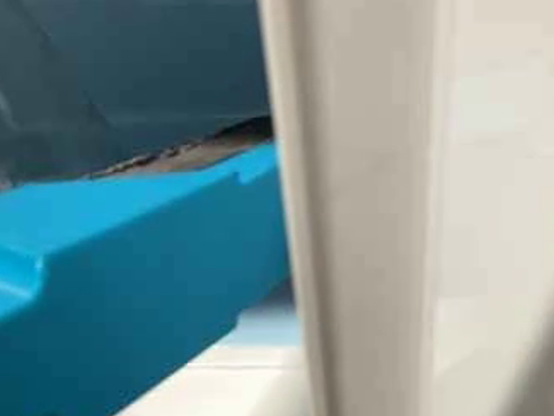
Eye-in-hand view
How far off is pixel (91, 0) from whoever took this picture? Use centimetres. 29.0 cm.
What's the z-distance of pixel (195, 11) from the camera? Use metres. 0.286 m.
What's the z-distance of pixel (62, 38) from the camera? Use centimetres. 30.0 cm.
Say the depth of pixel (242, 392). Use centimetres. 21.0 cm.
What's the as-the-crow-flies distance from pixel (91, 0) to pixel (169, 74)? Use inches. 1.5 in.
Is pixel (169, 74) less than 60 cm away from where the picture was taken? Yes.
